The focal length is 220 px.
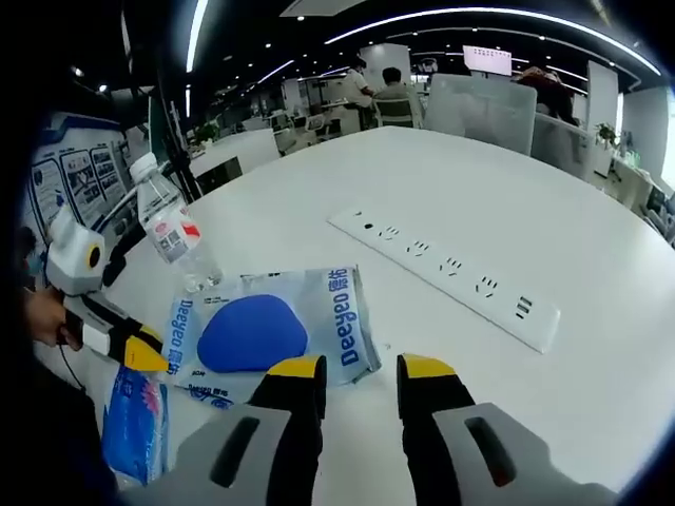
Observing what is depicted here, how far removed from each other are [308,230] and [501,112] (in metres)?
0.874

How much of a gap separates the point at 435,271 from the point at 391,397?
13.1 centimetres

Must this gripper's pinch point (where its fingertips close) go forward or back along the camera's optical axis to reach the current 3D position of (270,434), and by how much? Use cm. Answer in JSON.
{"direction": "back", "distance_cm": 7.9}

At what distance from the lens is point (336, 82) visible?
396.1 cm

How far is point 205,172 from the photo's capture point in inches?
59.86

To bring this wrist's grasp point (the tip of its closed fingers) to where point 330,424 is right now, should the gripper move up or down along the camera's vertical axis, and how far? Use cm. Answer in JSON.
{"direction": "down", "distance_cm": 6.1}

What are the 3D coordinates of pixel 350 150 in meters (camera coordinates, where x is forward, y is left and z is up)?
(0.585, 0.016, 0.306)

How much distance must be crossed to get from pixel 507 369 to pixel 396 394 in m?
0.091

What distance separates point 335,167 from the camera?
488 millimetres

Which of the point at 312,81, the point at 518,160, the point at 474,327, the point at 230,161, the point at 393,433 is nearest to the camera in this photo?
the point at 393,433

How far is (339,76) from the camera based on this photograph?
401.6 centimetres

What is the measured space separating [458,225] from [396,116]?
250.1 centimetres

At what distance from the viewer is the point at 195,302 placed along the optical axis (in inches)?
8.40

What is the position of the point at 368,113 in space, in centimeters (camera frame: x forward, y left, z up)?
(300.3, -19.5, 228.5)

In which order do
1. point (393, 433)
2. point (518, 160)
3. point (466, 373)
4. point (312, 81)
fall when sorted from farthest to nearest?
point (312, 81)
point (518, 160)
point (466, 373)
point (393, 433)

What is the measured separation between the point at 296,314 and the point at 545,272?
10.62 inches

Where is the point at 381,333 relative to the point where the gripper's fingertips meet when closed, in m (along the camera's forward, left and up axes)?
(0.048, -0.009, -0.007)

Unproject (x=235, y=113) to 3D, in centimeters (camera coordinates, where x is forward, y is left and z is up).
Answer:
(375.6, 274.8, 329.7)

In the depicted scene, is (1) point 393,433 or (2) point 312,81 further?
(2) point 312,81

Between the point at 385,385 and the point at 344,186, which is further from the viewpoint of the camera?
the point at 344,186

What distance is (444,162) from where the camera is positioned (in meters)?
0.446

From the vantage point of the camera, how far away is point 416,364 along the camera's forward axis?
0.095 meters

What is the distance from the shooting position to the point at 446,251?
236 mm

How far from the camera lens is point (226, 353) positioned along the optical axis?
15.8 cm

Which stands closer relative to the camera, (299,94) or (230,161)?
(230,161)

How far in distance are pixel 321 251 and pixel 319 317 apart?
0.339 feet

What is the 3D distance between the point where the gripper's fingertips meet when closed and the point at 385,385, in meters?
0.041
